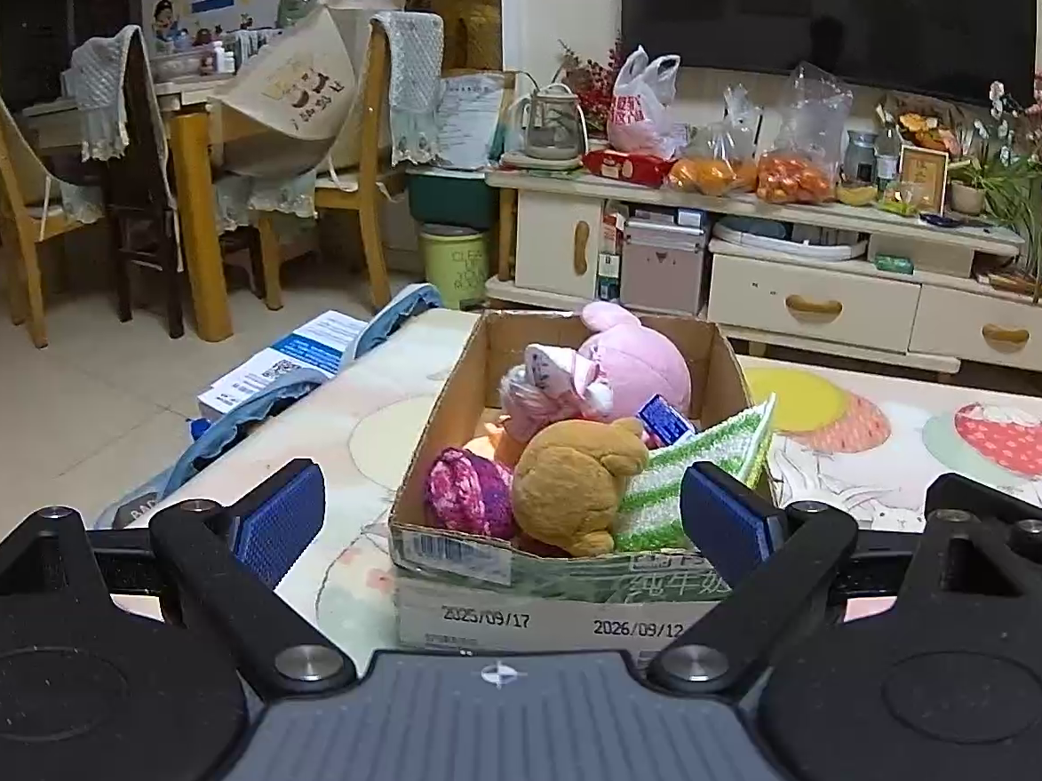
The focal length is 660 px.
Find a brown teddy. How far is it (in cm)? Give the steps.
Pixel: (573, 485)
Opposite edges: (520, 456), (623, 496)
Size in the image = sqrt((623 - 520)^2 + (496 - 456)^2) = 110 px
True size: about 6.1 cm
Distance = focal length * true size / size in the image = 660 * 6.1 / 110 = 36.6 cm
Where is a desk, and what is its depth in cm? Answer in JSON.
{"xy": [901, 441], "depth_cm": 51.8}
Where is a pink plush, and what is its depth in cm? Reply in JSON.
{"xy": [635, 360], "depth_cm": 46.6}
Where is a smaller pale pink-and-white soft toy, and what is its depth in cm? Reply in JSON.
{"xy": [542, 374], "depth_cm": 40.0}
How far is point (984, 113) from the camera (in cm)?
130.5
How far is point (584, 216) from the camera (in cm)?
159.9
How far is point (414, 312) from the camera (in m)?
0.800
